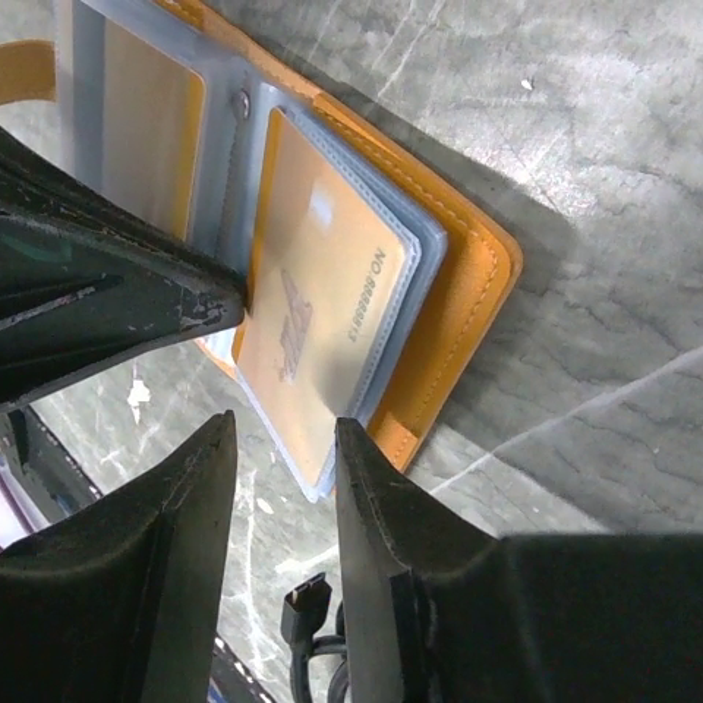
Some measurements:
Straight-line range from the fingertips to the gold credit card at (328,249): 1.7 inches.
